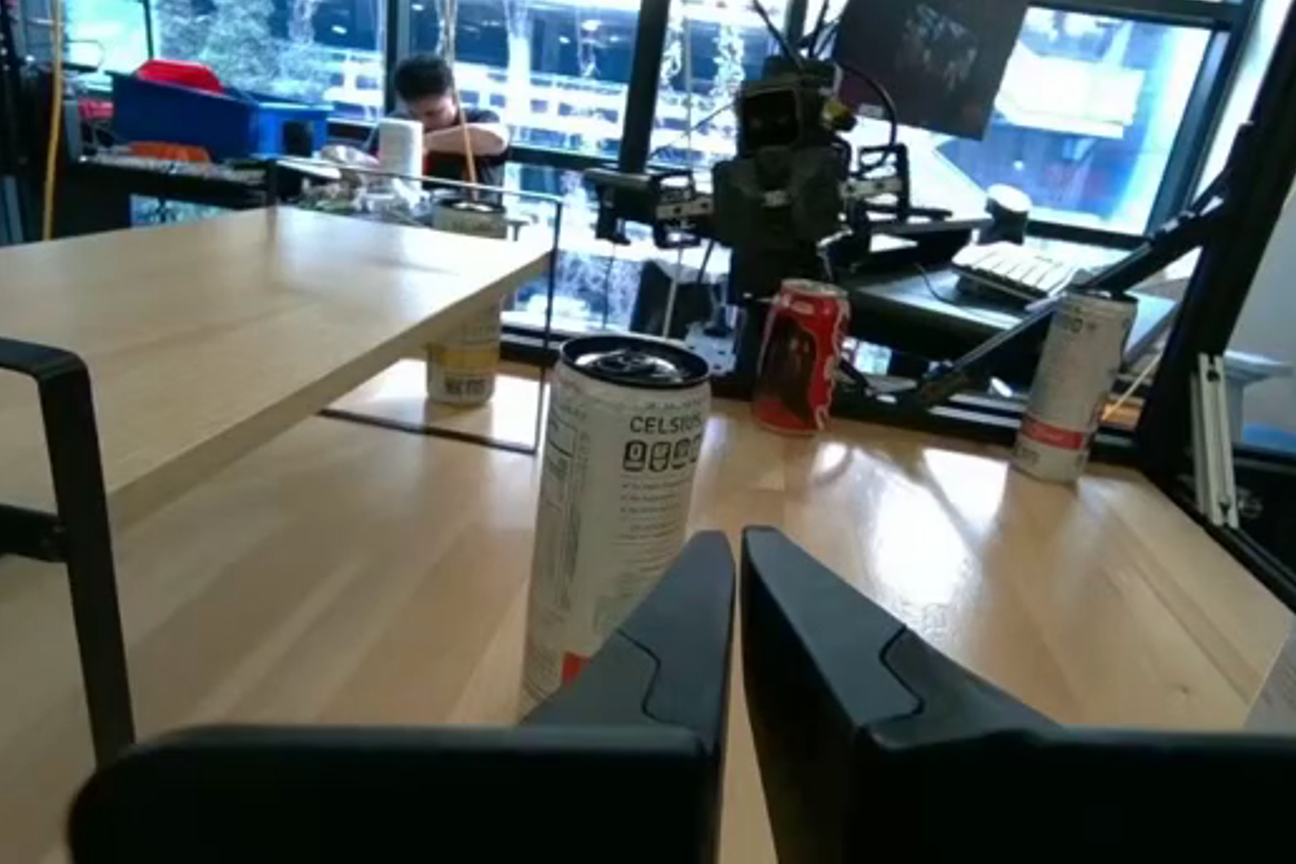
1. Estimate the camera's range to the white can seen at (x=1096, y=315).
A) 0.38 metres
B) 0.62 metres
B
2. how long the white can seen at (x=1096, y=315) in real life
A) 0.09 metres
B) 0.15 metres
B
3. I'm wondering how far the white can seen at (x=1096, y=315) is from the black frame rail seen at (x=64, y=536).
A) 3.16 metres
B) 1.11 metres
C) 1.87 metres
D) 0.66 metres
D
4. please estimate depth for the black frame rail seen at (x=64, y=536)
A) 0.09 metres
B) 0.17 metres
B
